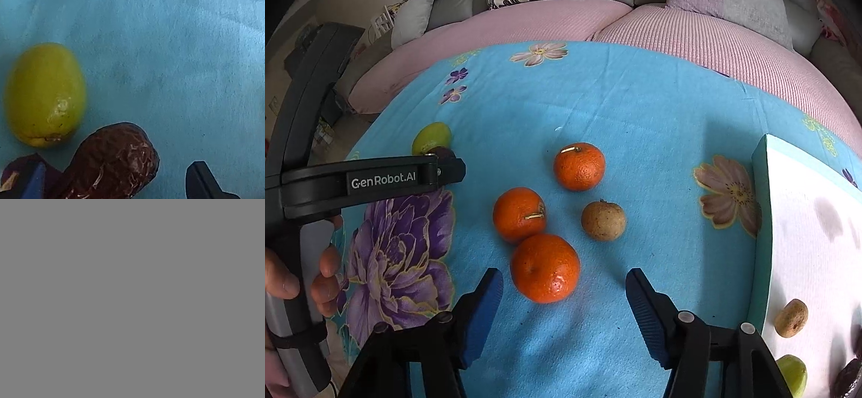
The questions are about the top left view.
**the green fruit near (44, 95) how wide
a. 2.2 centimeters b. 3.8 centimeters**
b. 3.8 centimeters

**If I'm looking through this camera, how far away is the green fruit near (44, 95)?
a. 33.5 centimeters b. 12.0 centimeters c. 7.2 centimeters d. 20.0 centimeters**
b. 12.0 centimeters

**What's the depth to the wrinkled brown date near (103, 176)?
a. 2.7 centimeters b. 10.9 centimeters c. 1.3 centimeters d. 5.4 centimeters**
b. 10.9 centimeters

